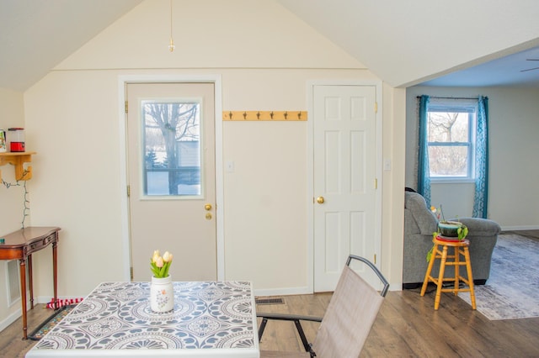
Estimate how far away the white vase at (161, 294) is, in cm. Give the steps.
Opposite edges: (161, 277), (162, 313)
Real span ≈ 16.5 cm
Apparent span = √((162 − 161)² + (313 − 277)²) = 36 px
Focal length ≈ 370 px
Depth = focal length × real span / apparent span = 370 × 16.5 / 36 = 169.6 cm
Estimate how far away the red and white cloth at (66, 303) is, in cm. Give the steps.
Opposite edges: (46, 304), (79, 303)
Real span ≈ 30.0 cm
Apparent span = √((79 − 46)² + (304 − 303)²) = 33 px
Depth = focal length × real span / apparent span = 370 × 30.0 / 33 = 336.4 cm
